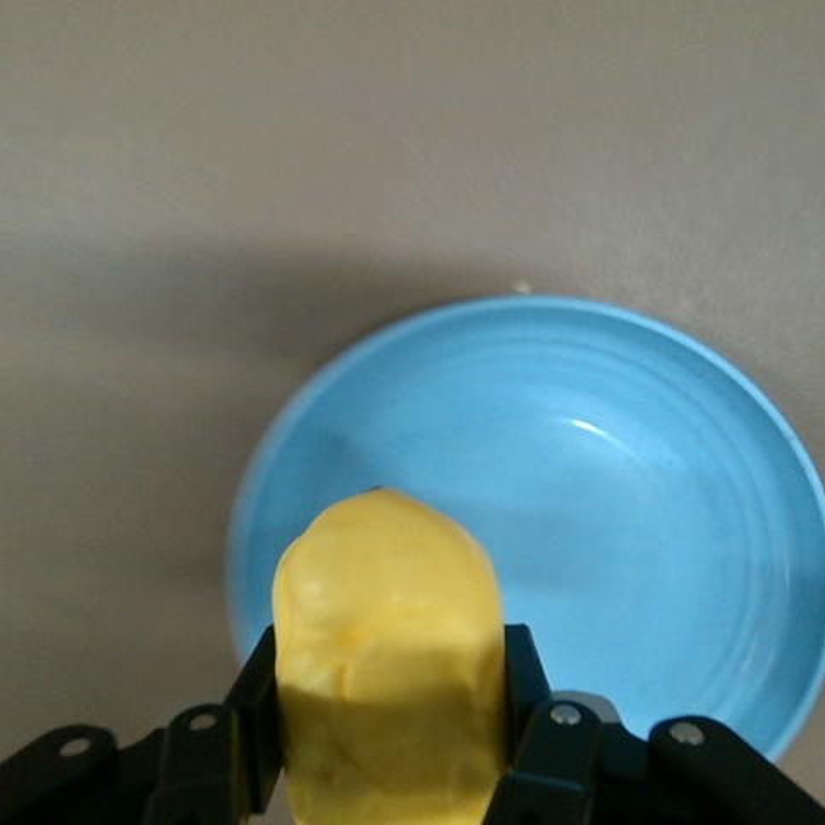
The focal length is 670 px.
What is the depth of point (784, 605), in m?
0.221
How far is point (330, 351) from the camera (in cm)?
23.5
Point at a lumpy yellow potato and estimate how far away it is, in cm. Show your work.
Position in the image: (387, 593)
Edges: (276, 661), (502, 655)
Apparent span = sqrt((502 - 276)**2 + (661 - 655)**2) = 226 px
Physical span ~ 4.5 cm
Depth = focal length * physical span / apparent span = 670 * 4.5 / 226 = 13.3 cm
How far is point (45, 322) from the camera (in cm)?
24.4
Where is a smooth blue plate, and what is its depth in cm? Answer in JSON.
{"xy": [641, 499], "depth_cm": 22.9}
